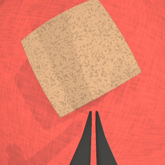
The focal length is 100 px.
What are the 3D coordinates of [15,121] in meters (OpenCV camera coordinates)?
(-0.120, 0.067, 0.147)

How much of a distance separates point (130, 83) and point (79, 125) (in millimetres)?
92

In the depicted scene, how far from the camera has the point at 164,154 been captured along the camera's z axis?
13.6cm

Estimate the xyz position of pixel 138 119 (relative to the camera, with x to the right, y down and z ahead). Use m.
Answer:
(0.082, 0.056, 0.131)

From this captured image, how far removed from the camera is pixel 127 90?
0.417 feet

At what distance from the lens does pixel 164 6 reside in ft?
0.34

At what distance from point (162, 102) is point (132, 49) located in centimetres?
9.6

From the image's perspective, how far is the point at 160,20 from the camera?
0.11 meters

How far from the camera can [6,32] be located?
13.1 centimetres

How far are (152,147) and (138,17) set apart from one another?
0.759 ft

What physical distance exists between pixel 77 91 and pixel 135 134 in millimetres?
122

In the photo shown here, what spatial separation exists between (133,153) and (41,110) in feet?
0.56

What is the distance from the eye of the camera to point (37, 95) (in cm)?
13.7

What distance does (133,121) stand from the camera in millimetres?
131

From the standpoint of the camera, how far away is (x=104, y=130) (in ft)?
0.45

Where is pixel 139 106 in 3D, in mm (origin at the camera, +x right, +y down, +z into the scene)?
(80, 35, 128)

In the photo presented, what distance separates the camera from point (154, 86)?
123mm
